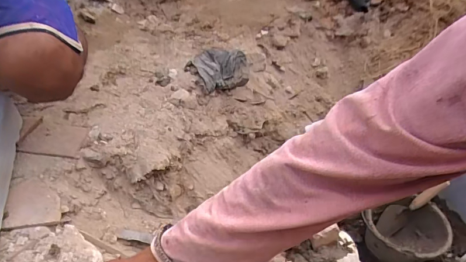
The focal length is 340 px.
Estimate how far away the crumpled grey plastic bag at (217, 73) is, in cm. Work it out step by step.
Edge pixels: (186, 69), (249, 69)
Actual span ≈ 17.8 cm
Apparent span = 249 − 186 = 63 px
Distance from the camera = focal length × actual span / apparent span = 340 × 17.8 / 63 = 96.1 cm
